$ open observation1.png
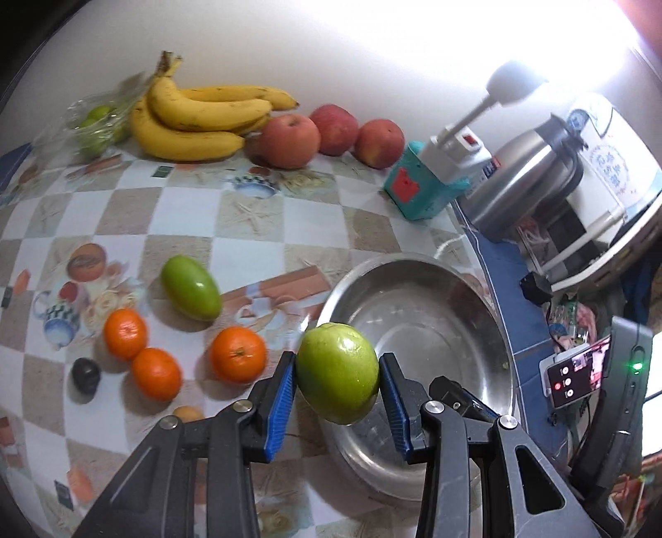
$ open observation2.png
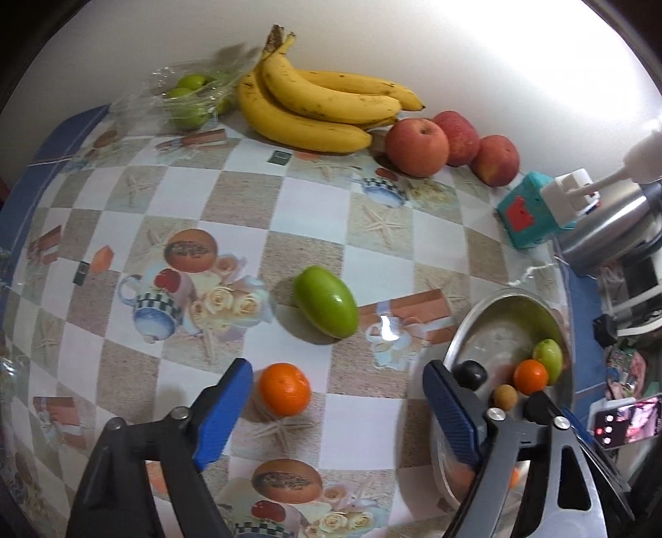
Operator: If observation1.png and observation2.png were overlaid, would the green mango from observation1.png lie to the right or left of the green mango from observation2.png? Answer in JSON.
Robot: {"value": "left"}
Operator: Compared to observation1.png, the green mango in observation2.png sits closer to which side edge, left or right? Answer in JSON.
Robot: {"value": "right"}
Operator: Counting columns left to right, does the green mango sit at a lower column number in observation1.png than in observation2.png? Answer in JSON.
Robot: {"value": "yes"}
